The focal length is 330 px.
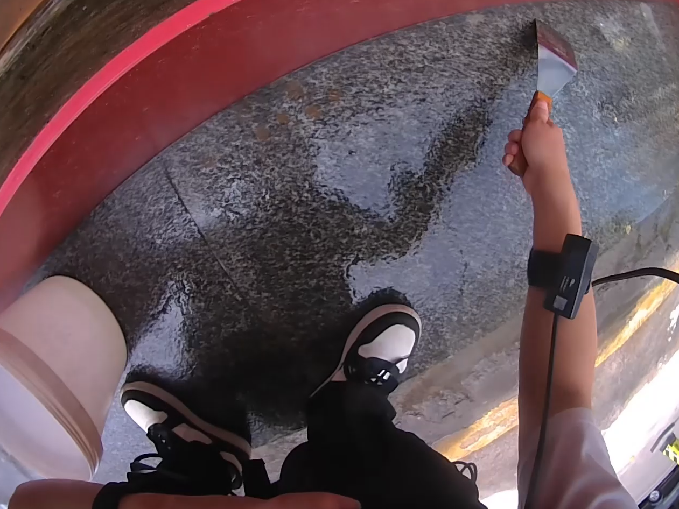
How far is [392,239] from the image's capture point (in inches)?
17.58

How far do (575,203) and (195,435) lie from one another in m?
0.610

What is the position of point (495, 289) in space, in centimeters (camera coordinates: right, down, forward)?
(25.8, 5.7, 50.2)

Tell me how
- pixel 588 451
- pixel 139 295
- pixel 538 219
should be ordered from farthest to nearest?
pixel 139 295
pixel 538 219
pixel 588 451

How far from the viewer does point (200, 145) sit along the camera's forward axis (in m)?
0.362

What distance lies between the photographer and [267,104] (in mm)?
357

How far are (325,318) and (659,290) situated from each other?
1.276 meters

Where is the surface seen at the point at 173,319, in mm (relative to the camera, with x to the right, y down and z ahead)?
(-244, 91, 431)

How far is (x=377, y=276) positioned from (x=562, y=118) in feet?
1.308

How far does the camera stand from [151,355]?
446 mm

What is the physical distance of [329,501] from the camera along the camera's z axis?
0.387 ft

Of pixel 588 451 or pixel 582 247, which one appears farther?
pixel 582 247

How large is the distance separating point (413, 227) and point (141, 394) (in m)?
0.500

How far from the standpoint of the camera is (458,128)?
0.401 meters

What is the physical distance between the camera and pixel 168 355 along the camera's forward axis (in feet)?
1.477

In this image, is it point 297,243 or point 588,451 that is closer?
point 588,451

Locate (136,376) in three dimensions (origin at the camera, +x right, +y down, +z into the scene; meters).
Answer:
(-0.352, 0.201, 0.458)

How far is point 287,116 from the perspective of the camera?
0.367 meters

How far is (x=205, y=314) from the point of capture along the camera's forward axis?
0.438 m

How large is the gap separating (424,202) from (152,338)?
44.8 centimetres

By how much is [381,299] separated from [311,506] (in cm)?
37.2

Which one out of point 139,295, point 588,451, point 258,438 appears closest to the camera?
point 588,451
